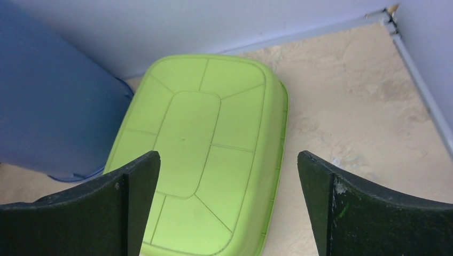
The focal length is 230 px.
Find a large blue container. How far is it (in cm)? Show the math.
Position in the image: (65, 101)
Edge pixels: (18, 165), (68, 43)
Size in pixels = √((68 − 18)² + (165 − 43)²) = 132 px
Real size ≈ 20.1 cm
Distance = focal length × real size ÷ size in pixels = 230 × 20.1 ÷ 132 = 35.0 cm
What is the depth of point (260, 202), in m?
0.313
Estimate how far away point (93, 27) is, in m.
0.414
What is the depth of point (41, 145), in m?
0.314
